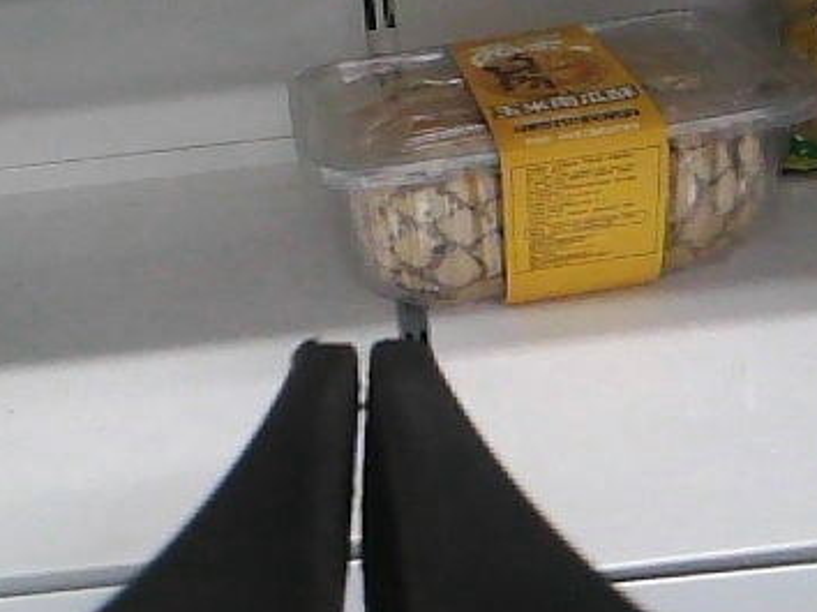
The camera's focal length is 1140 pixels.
### With respect to the gripper, is the yellow label at (578, 128) located on the left or on the right? Format: JSON
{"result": "right"}

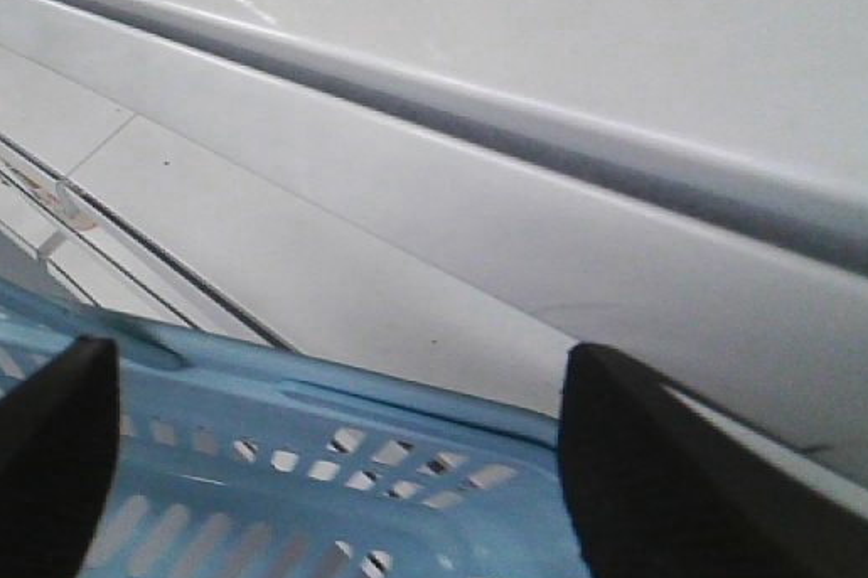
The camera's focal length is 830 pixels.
### With respect to the gripper, is the light blue plastic basket handle at (21, 302) located on the left or on the right? Format: JSON
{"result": "left"}

